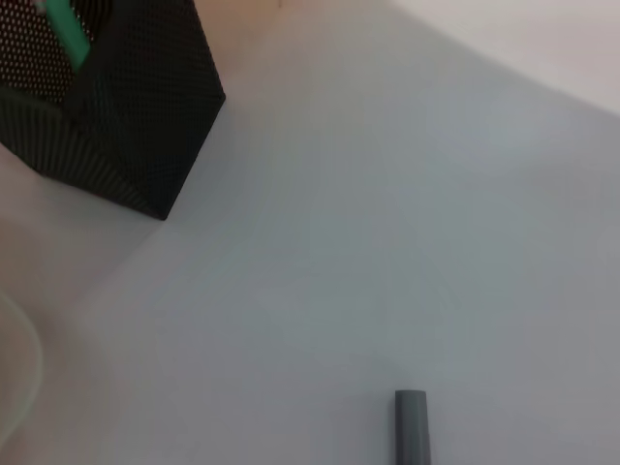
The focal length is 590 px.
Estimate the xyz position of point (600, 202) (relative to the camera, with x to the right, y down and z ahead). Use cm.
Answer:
(13.5, -1.5, 27.1)

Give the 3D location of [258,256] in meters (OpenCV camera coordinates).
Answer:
(-0.021, 0.010, 0.272)

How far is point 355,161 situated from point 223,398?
125 millimetres

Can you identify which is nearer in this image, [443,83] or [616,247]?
[616,247]

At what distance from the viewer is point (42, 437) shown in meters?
0.253

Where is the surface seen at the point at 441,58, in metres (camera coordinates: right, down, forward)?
(0.069, -0.089, 0.298)

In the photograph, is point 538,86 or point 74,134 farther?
point 538,86

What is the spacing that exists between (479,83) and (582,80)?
1.95 inches

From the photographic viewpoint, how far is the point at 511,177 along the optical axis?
0.908 ft

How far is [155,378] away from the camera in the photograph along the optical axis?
25.8 centimetres

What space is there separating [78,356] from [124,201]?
0.072 m

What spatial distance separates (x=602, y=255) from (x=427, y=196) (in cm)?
8.0

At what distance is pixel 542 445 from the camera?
241 millimetres

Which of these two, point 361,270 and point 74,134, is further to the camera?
point 361,270

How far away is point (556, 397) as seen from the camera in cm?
24.6

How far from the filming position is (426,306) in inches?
10.26

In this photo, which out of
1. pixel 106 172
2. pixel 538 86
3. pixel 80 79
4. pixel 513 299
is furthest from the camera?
pixel 538 86

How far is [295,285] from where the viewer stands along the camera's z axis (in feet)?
0.875

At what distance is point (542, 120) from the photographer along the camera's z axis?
11.20 inches

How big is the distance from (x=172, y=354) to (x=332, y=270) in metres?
0.080

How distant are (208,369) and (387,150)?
13.2 cm

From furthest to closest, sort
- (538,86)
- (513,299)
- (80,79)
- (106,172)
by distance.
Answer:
1. (538,86)
2. (513,299)
3. (106,172)
4. (80,79)

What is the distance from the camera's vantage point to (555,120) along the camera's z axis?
284 millimetres
